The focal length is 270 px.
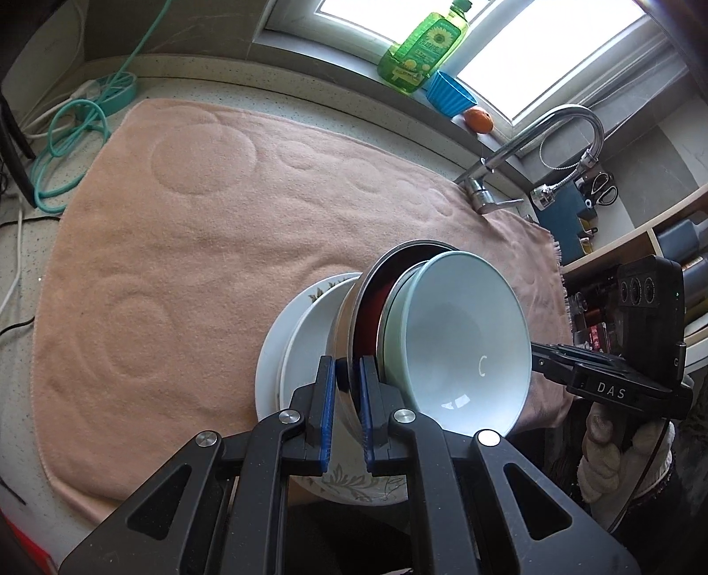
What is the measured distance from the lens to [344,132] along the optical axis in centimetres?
40.8

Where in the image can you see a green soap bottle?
(425, 48)

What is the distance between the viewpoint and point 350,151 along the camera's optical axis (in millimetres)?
341

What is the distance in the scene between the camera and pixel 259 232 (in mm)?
237

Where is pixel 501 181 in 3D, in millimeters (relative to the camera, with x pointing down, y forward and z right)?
(-308, 612, 414)

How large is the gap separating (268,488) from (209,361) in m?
0.162

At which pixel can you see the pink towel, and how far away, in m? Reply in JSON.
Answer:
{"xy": [199, 231], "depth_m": 0.209}

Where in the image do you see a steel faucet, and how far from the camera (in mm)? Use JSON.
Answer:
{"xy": [513, 145], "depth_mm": 349}

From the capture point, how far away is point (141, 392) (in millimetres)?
150

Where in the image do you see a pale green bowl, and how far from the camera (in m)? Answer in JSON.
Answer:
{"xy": [459, 335], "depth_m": 0.163}

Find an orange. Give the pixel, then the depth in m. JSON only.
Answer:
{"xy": [477, 119], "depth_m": 0.477}

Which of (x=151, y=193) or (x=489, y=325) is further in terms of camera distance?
(x=151, y=193)

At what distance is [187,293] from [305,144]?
236 millimetres

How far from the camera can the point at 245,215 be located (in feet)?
0.772

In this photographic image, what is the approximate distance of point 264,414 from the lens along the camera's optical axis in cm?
16.6

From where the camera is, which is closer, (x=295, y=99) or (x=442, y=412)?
(x=442, y=412)

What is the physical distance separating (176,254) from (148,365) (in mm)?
95

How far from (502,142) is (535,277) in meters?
0.420

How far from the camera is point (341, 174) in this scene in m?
0.315

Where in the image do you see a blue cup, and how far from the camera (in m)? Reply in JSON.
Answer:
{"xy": [452, 93], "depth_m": 0.409}

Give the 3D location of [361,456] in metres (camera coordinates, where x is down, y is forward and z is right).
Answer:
(0.123, 0.179, 0.009)

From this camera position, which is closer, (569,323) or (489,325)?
(489,325)

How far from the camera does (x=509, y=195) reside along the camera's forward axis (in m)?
0.663
